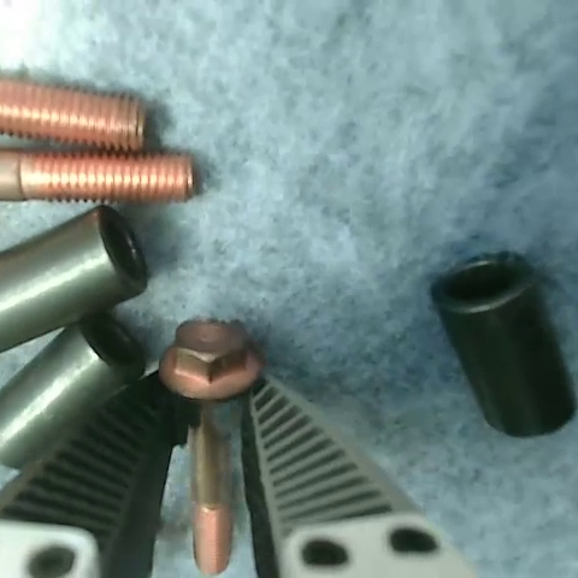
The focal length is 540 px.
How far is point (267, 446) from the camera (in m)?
0.097
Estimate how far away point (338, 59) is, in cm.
9.1
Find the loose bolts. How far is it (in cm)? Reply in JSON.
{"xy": [49, 175], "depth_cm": 9.9}
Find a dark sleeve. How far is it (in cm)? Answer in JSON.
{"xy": [502, 341], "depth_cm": 10.1}
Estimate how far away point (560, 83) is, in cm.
9.2
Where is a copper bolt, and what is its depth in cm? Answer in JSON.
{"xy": [211, 363], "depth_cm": 10.5}
